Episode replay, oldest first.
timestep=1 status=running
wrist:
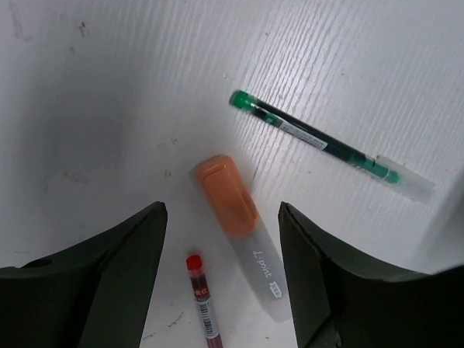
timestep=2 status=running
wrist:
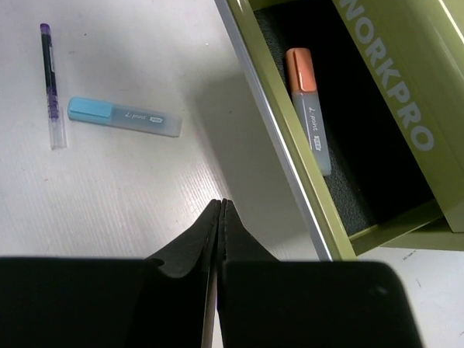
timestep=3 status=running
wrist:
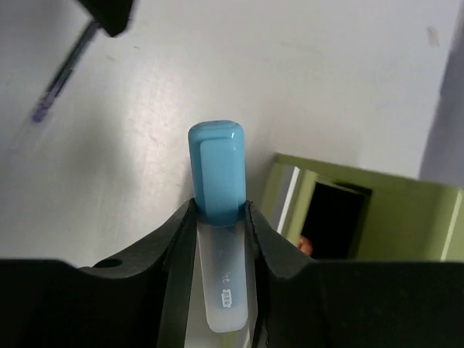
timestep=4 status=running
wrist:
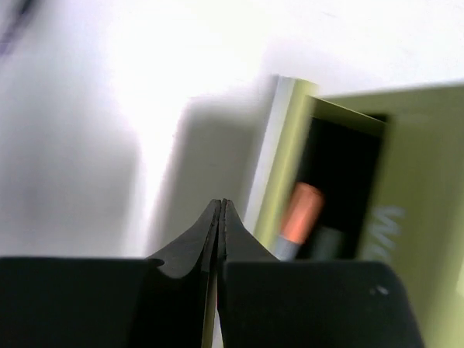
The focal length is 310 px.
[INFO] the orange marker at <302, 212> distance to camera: 23.3 centimetres
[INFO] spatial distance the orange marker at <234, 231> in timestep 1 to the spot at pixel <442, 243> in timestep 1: 15.2 centimetres
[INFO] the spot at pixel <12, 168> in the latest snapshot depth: 24.8 centimetres
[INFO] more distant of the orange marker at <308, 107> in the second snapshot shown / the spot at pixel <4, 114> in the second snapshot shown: the spot at pixel <4, 114> in the second snapshot shown
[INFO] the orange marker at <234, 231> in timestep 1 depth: 17.7 centimetres
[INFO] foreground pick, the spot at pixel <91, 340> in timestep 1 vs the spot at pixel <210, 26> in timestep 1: the spot at pixel <91, 340> in timestep 1
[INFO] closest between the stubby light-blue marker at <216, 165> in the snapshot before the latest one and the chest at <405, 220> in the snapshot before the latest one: the stubby light-blue marker
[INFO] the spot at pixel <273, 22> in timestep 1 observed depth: 16.0 centimetres
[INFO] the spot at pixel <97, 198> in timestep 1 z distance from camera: 17.6 centimetres
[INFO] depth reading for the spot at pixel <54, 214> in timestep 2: 30.1 centimetres
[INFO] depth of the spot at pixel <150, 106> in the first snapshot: 16.6 centimetres
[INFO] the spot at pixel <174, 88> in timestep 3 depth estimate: 30.7 centimetres
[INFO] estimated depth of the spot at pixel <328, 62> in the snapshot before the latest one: 38.6 centimetres
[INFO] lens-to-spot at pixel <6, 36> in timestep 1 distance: 15.0 centimetres
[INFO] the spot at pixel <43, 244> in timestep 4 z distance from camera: 26.5 centimetres
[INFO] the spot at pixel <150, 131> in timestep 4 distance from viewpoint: 28.1 centimetres
